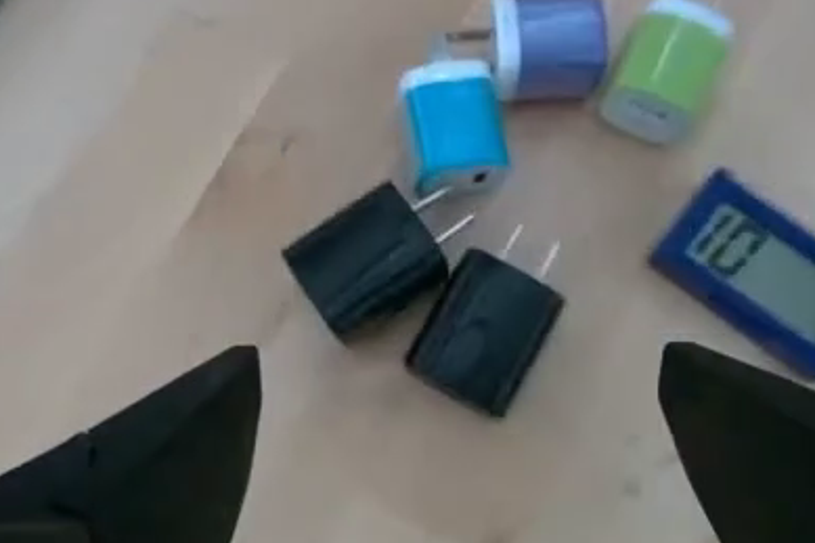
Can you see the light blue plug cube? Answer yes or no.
yes
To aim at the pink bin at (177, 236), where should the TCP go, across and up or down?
I'd need a view that shows the pink bin, and this one doesn't.
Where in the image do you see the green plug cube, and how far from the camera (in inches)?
(671, 68), 8.0 inches
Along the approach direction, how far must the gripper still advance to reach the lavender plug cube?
4.7 inches from the fingertips.
